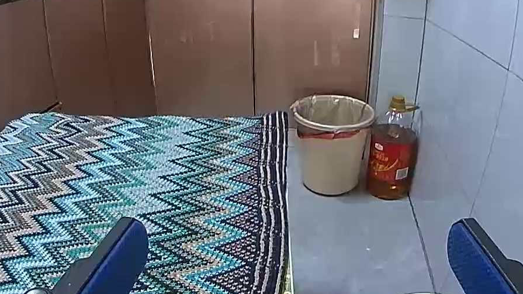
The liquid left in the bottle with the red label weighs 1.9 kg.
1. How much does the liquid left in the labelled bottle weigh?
The liquid left in the bottle weighs 1.9 kg.
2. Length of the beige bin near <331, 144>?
366 mm
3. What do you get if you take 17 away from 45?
28
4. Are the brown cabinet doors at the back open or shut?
The brown cabinet doors are shut.
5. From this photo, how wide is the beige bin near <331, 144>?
230 mm
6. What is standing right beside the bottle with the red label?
A beige bin with a liner
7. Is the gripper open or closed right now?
The gripper is open, with its two fingers wide apart.
